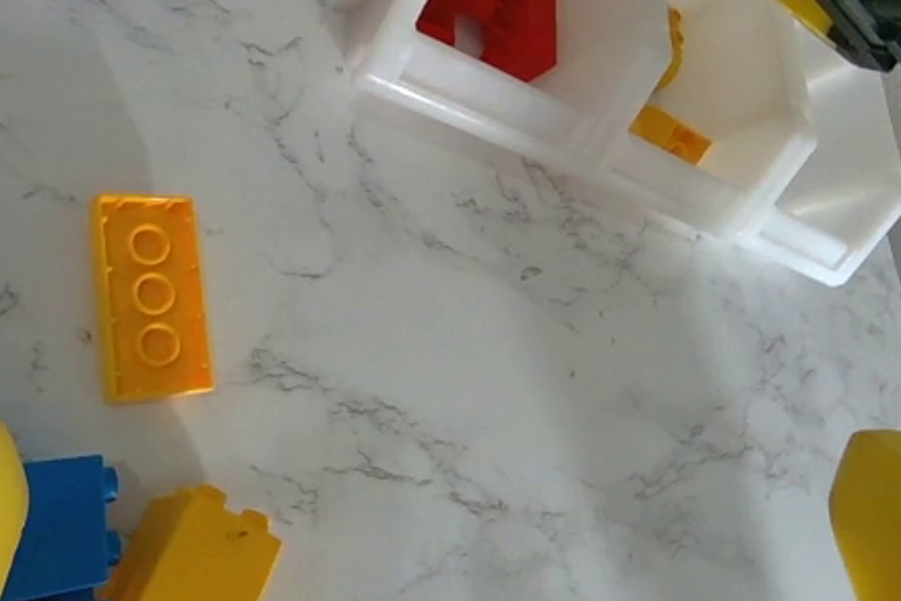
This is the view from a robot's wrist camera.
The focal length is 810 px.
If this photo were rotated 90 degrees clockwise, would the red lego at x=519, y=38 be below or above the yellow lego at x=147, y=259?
below

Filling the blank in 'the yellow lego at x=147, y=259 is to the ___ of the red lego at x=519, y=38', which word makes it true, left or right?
left

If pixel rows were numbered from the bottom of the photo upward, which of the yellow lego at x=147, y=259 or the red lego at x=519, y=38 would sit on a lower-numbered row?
the yellow lego

